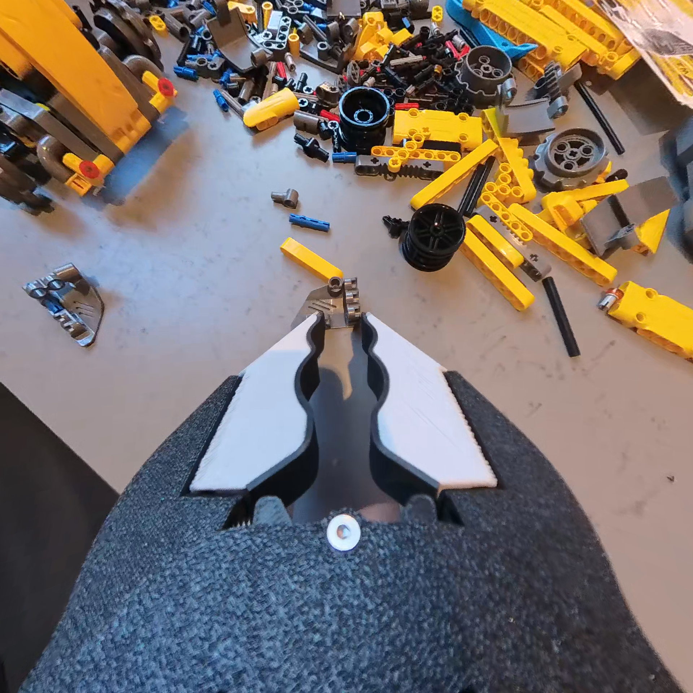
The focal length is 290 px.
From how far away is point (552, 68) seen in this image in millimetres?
181

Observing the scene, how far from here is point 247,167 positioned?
0.607ft

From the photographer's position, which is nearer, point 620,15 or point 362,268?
point 362,268

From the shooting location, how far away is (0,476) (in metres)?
0.205

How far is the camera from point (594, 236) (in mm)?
164

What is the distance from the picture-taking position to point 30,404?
147 millimetres

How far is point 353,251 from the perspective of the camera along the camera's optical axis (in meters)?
0.173

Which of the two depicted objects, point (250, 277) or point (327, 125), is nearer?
point (250, 277)

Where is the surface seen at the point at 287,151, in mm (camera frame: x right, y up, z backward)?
(-38, 127, -189)

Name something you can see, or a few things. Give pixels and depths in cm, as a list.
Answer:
- yellow beam (311, 258): 16.3 cm
- blue pin (53, 308): 15.2 cm
- black wheel (431, 240): 15.6 cm
- grey table (210, 322): 16.1 cm

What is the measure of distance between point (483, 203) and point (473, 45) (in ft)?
0.449

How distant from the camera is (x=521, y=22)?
195mm

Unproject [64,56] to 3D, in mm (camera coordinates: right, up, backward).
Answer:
(-125, 129, -129)

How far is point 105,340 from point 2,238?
93mm

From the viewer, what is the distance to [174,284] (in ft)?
0.542

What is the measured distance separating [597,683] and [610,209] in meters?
0.226

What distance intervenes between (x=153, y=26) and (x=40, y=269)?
193mm

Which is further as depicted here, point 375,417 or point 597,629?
point 375,417
